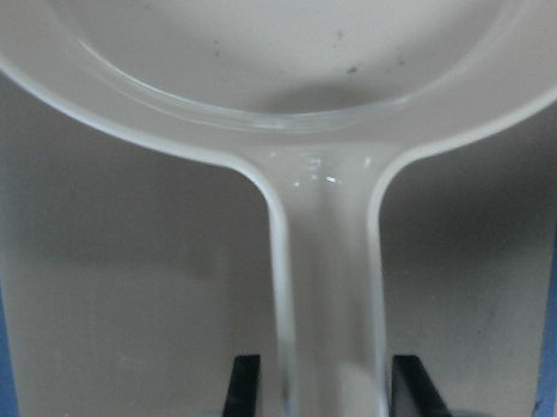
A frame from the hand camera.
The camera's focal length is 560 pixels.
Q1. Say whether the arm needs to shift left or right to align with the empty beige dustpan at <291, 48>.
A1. left

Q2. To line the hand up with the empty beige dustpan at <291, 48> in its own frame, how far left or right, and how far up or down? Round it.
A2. 0.01 meters left, then 0.10 meters up

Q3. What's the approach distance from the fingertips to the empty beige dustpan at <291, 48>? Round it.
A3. approx. 0.07 meters

